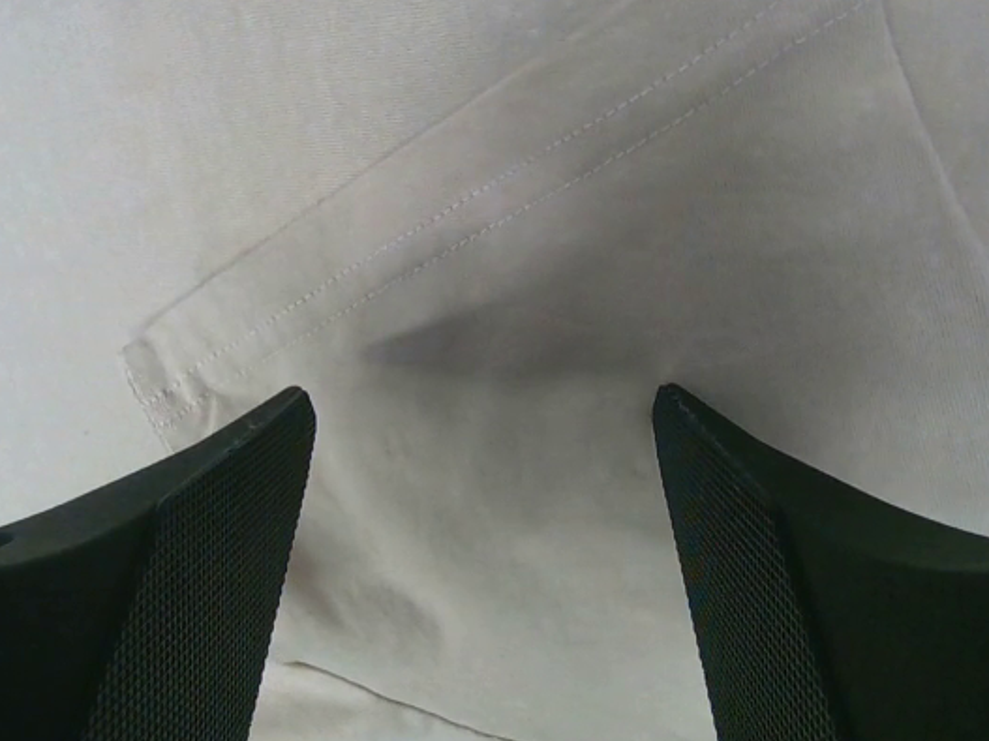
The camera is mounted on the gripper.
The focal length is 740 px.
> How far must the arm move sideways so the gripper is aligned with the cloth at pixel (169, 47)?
Left 2.6 inches.
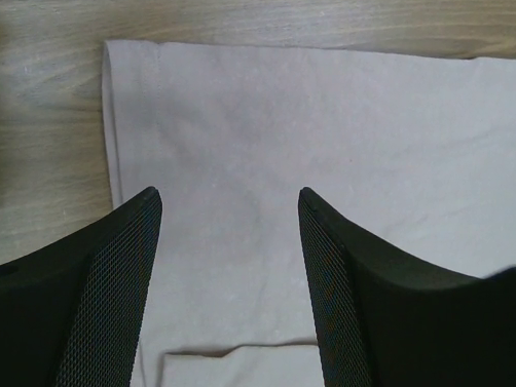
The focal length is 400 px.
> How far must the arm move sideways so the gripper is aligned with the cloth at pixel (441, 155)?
Right 5.4 inches.
